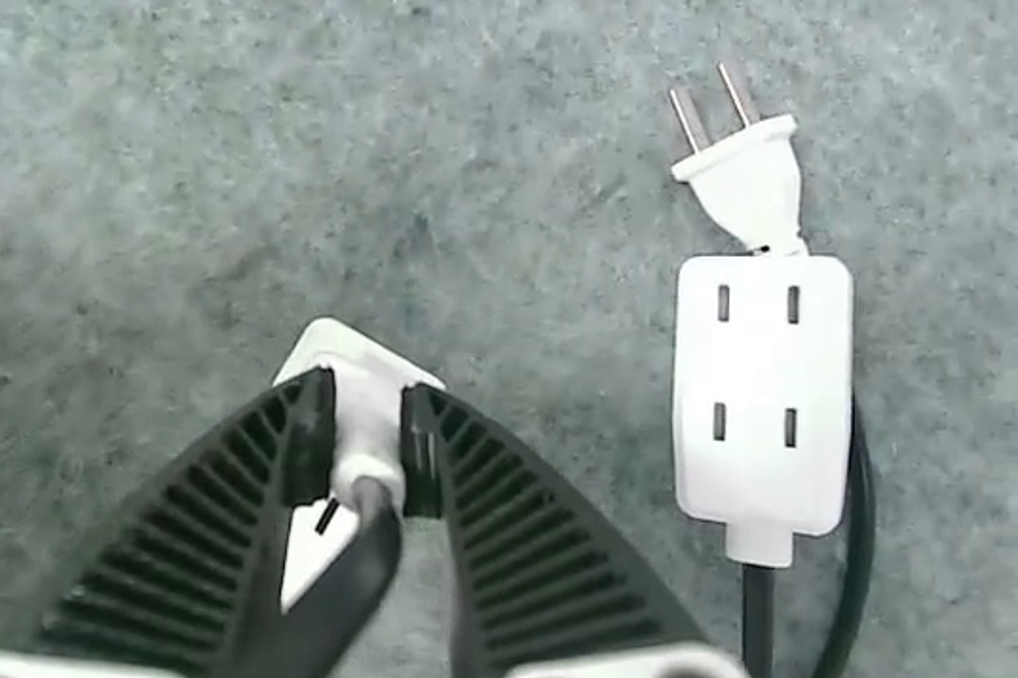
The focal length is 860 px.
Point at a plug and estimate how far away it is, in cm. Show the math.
Position in the image: (762, 375)
Edges: (758, 564), (765, 257)
Span in the image = sqrt((765 - 758)^2 + (564 - 257)^2) = 307 px
Actual span: about 5.7 cm
Depth = focal length * actual span / span in the image = 860 * 5.7 / 307 = 16.0 cm
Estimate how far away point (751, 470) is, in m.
0.158
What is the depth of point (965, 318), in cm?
18.5
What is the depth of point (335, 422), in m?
0.124
